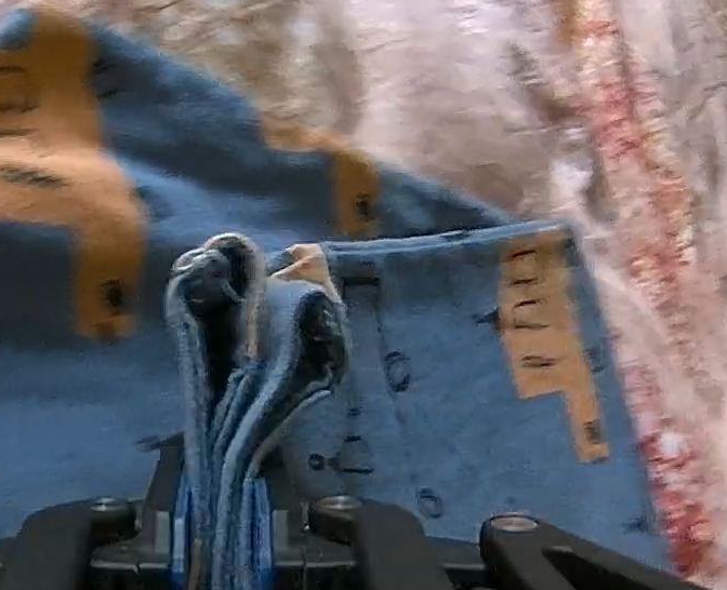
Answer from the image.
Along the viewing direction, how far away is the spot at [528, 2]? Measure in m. 0.395 m
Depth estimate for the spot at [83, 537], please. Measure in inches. 3.5 in
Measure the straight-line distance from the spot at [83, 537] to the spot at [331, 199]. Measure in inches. 7.1 in
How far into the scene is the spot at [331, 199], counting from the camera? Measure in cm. 25.8 cm
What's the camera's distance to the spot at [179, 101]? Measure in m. 0.224 m
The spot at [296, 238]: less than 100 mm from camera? no
